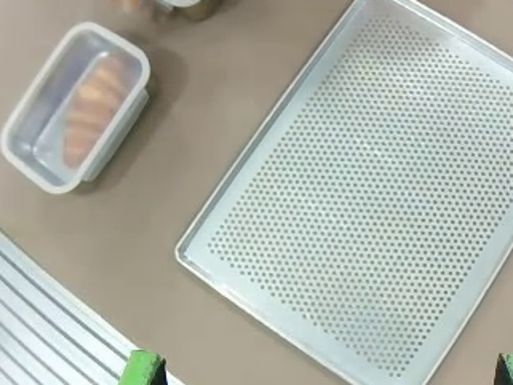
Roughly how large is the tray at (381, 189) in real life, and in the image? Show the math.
Physical size ≈ 41.1 cm
Edges: (285, 340), (487, 42)
Size in the image = sqrt((487 - 285)^2 + (340 - 42)^2) = 360 px
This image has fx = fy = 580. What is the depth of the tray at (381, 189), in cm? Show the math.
Distance = focal length * physical size / size in the image = 580 * 41.1 / 360 = 66.2 cm
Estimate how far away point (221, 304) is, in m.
0.623
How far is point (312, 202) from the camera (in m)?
0.635
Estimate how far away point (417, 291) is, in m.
0.610
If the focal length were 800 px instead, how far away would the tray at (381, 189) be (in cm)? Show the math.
Distance = focal length * physical size / size in the image = 800 * 41.1 / 360 = 91.3 cm
